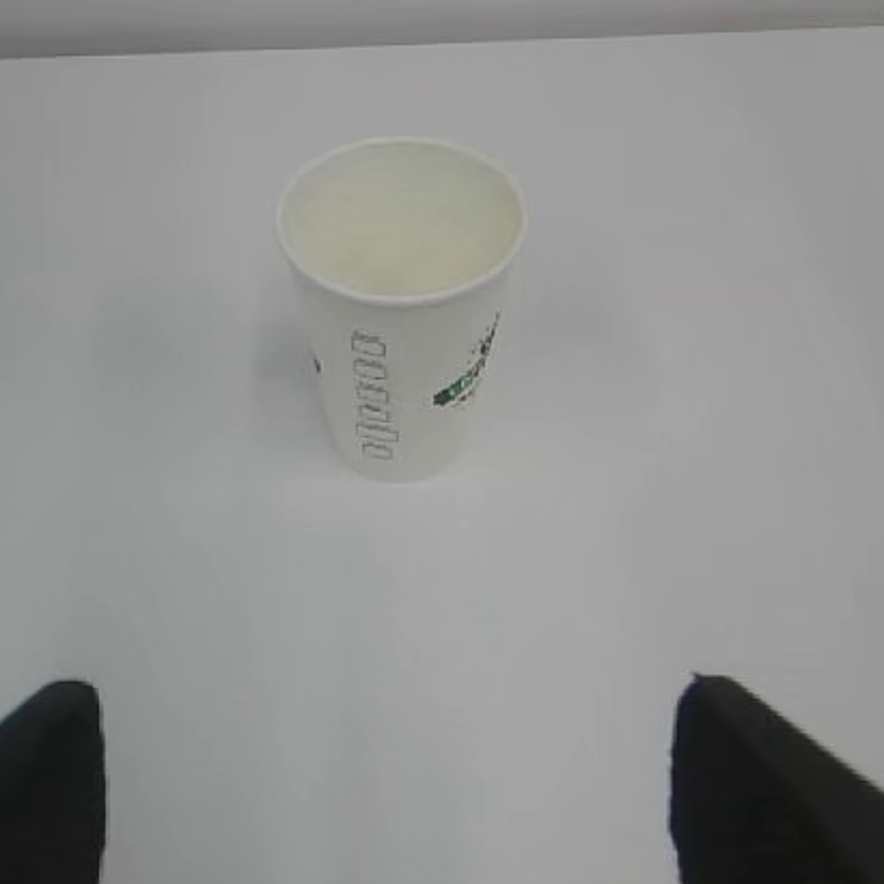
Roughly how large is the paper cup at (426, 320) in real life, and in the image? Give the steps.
True size ~ 12.6 cm
Opposite edges: (380, 141), (460, 448)
Size in pixels = sqrt((460 - 380)**2 + (448 - 141)**2) = 317 px
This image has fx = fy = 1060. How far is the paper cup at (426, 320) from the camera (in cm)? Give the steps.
Distance = focal length * true size / size in pixels = 1060 * 12.6 / 317 = 42.1 cm
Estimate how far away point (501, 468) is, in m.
0.447
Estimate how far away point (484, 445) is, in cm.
45.4
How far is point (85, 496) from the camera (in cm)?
43.7
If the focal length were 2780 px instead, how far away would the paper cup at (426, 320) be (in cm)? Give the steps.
Distance = focal length * true size / size in pixels = 2780 * 12.6 / 317 = 110.5 cm
